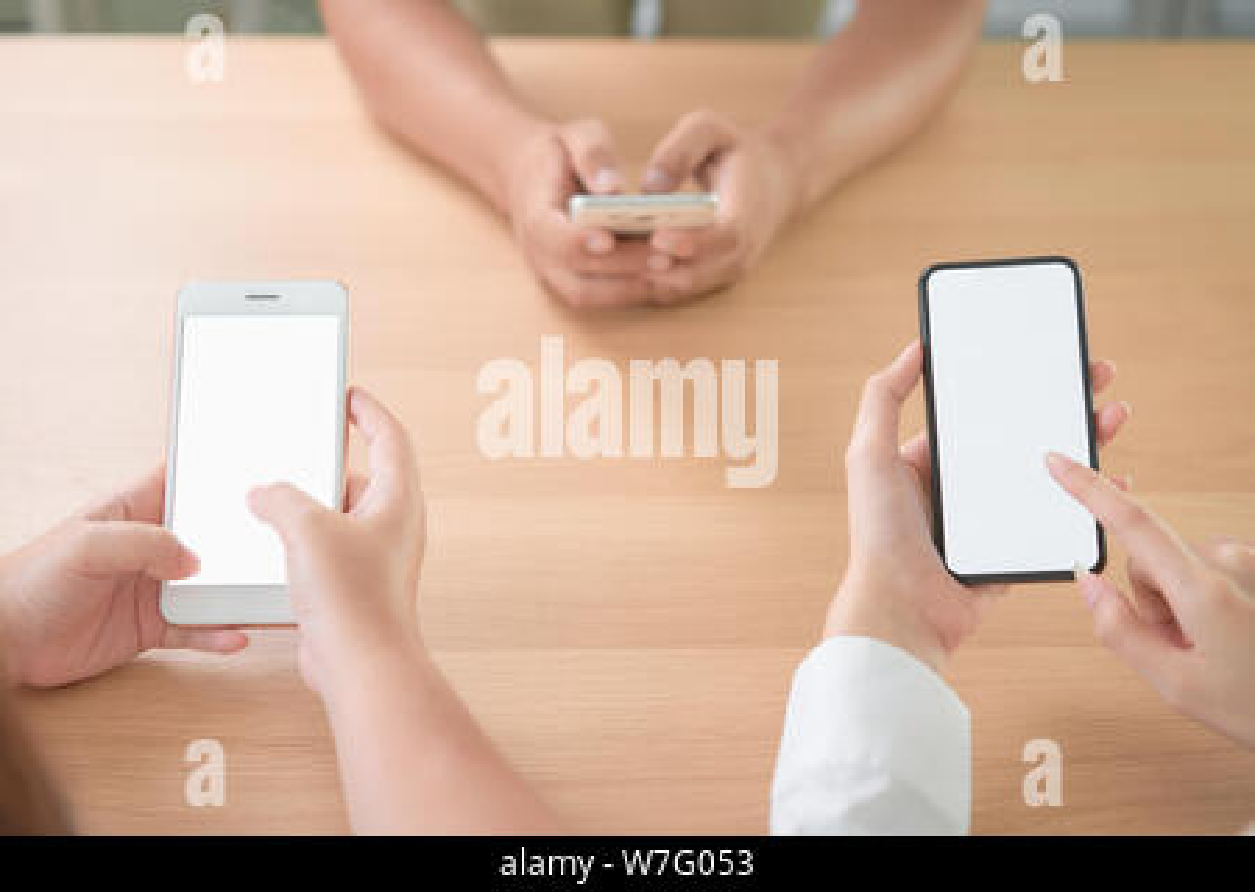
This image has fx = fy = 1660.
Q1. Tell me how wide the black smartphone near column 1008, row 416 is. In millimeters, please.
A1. 71 mm

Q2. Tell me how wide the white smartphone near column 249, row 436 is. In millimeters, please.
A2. 76 mm

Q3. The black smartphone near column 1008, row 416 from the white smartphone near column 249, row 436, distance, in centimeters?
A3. 33.4 cm

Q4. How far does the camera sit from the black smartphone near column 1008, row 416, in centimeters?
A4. 72.9 cm

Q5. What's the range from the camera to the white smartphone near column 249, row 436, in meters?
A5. 0.734 m

